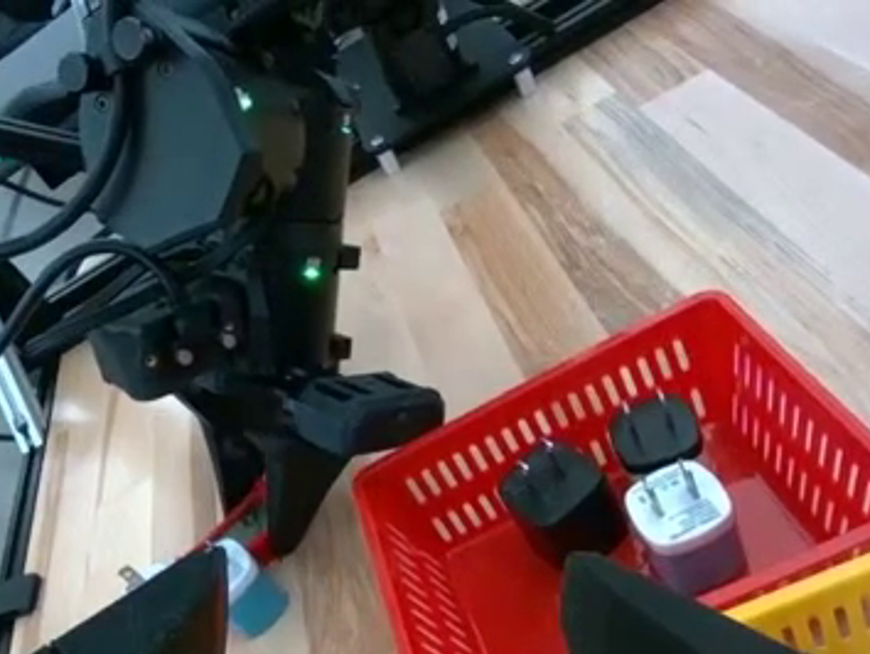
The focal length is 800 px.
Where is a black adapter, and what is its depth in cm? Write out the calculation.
Position in the image: (556, 495)
Endpoints: (527, 532), (606, 474)
Size in the image = √((606 − 527)² + (532 − 474)²) = 98 px
Real size ≈ 3.4 cm
Depth = focal length × real size / size in the image = 800 × 3.4 / 98 = 27.8 cm
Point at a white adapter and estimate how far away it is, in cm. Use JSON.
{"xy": [672, 520], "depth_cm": 26.2}
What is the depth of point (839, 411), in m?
0.233
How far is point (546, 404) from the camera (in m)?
0.305
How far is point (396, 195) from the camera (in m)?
0.560
